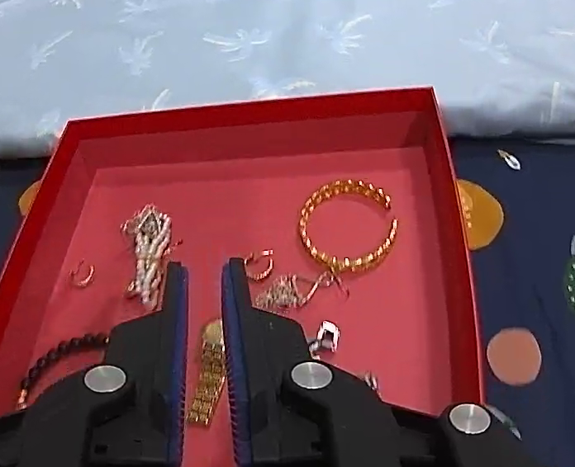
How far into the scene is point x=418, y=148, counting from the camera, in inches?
Point x=418, y=148 sits about 12.6 inches away.

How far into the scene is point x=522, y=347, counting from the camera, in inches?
Point x=522, y=347 sits about 9.5 inches away.

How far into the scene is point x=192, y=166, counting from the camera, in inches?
Point x=192, y=166 sits about 13.3 inches away.

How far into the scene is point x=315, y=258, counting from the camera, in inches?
Point x=315, y=258 sits about 11.3 inches away.

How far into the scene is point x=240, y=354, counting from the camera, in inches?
Point x=240, y=354 sits about 3.5 inches away.

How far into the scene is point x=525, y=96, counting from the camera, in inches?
Point x=525, y=96 sits about 11.6 inches away.

